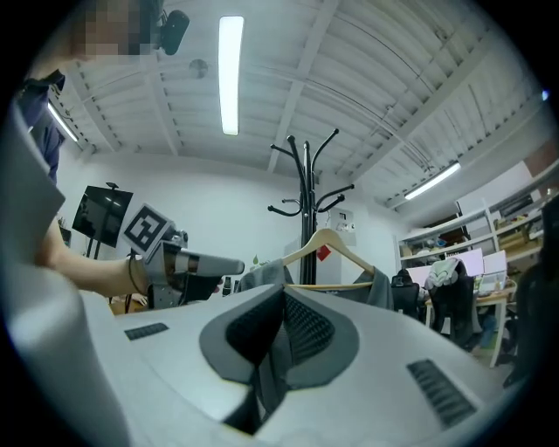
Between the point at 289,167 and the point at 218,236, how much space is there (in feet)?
5.46

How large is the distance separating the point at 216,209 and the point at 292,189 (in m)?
1.23

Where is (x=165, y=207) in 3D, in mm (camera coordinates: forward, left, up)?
(1570, 1705, 207)

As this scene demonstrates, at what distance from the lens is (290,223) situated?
194.0 cm

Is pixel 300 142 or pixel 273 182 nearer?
pixel 300 142

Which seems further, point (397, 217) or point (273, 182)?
point (397, 217)

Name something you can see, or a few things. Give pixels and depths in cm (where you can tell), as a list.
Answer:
- hanger [328, 249]
- garment [261, 277]: 27.8 cm

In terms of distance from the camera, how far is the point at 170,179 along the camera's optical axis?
1.72 m

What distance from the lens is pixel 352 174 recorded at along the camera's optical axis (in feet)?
7.19

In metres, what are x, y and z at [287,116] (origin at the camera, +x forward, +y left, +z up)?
(1.257, -0.074, 1.185)

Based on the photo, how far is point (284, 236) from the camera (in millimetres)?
1852

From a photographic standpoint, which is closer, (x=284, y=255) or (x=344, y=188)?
(x=344, y=188)

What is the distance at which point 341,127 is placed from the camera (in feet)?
4.72

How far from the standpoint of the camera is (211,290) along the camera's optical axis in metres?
0.19

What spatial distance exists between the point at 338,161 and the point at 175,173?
2726 millimetres

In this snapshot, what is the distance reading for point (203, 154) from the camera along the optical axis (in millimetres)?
2078

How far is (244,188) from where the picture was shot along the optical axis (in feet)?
6.46

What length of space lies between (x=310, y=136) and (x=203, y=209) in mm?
1844
